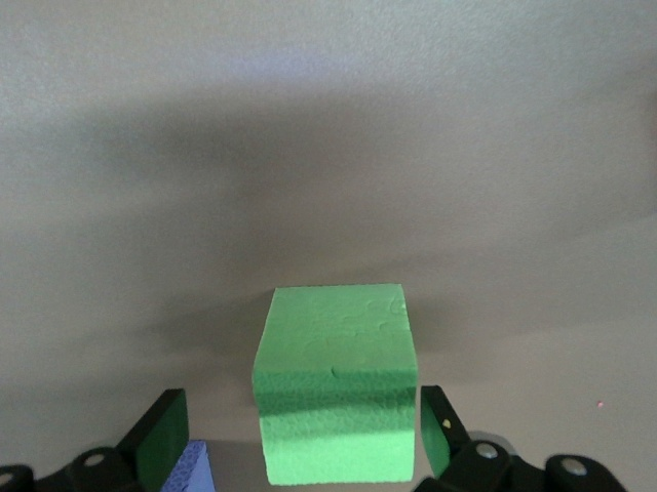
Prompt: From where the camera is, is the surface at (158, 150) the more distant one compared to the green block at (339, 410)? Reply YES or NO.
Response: YES

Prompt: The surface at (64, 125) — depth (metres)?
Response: 0.159

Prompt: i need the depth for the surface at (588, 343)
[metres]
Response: 0.200

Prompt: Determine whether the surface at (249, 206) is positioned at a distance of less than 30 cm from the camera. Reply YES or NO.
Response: YES

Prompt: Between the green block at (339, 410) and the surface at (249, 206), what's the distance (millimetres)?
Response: 90

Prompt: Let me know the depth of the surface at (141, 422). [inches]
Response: 4.8

